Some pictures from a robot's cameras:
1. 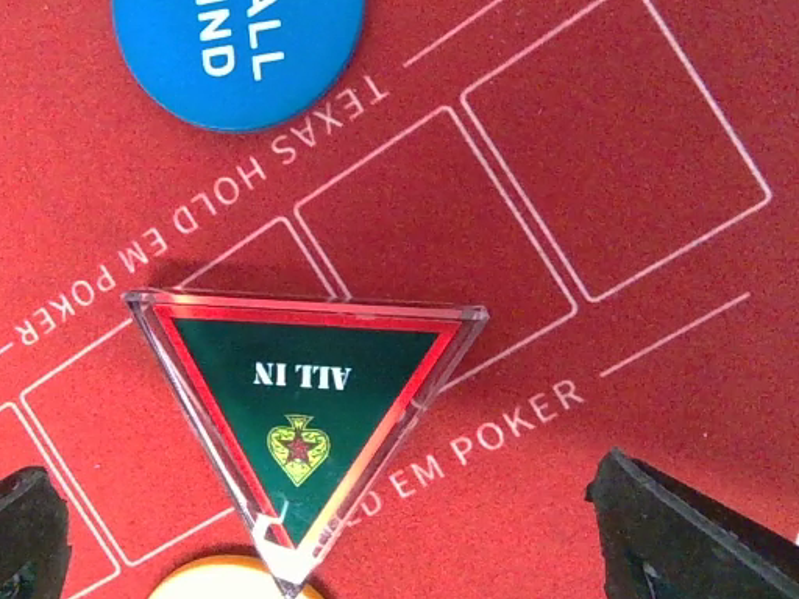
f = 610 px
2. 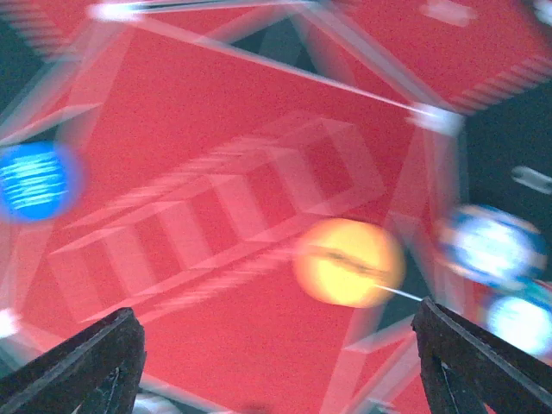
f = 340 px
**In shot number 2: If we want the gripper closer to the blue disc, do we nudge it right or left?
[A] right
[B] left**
B

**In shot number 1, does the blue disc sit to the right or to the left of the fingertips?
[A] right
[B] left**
B

